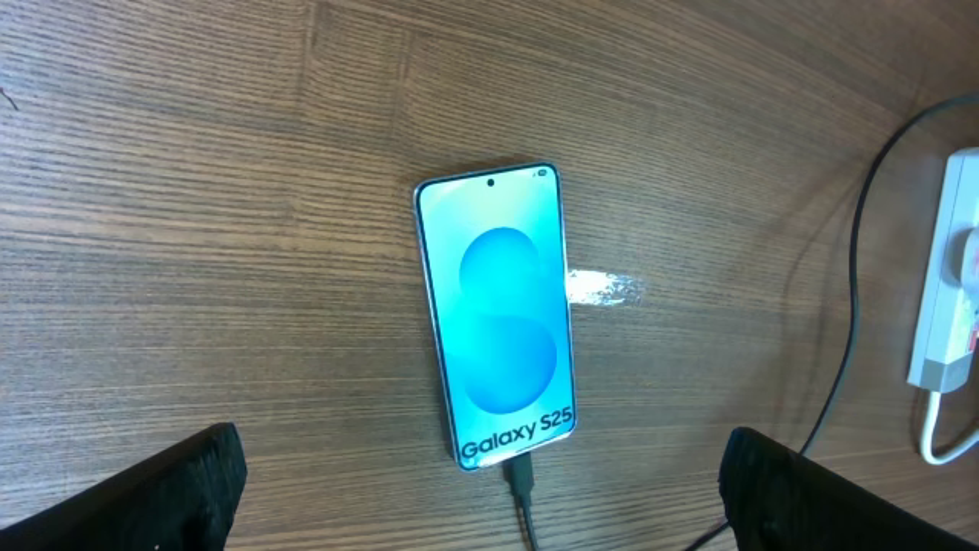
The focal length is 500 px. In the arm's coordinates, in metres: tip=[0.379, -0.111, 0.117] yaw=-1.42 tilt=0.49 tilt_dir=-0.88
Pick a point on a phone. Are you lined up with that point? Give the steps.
Phone: at (497, 331)
Where the gripper would land: (358, 295)
Gap right in the image ≈ 0.062 m
Gap up in the image ≈ -0.022 m
Image right, in the arm's axes = (cos(yaw), sin(yaw)) = (cos(-1.42), sin(-1.42)) = (0.150, -0.989)
Image up, in the arm's axes = (-sin(yaw), cos(yaw)) = (0.989, 0.150)
Move = gap right * image right + gap up * image up = 0.062 * (0.150, -0.989) + (-0.022) * (0.989, 0.150) = (-0.012, -0.065) m
Goal = tip + move = (0.379, -0.111) + (-0.012, -0.065) = (0.367, -0.176) m
Length of the move = sqrt((-0.012)^2 + (-0.065)^2) = 0.066 m
Lined up (within 0.02 m)? 0.066 >= 0.02, so no
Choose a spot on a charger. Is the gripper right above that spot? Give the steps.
Charger: at (520, 478)
Where the gripper would land: (358, 295)
Gap right in the image ≈ 0.080 m
Gap up in the image ≈ -0.110 m
Image right, in the arm's axes = (cos(yaw), sin(yaw)) = (cos(-1.42), sin(-1.42)) = (0.150, -0.989)
Image up, in the arm's axes = (-sin(yaw), cos(yaw)) = (0.989, 0.150)
Move = gap right * image right + gap up * image up = 0.080 * (0.150, -0.989) + (-0.110) * (0.989, 0.150) = (-0.097, -0.096) m
Goal = tip + move = (0.379, -0.111) + (-0.097, -0.096) = (0.282, -0.207) m
Length of the move = sqrt((-0.097)^2 + (-0.096)^2) = 0.136 m
Lined up (within 0.02 m)? 0.136 >= 0.02, so no
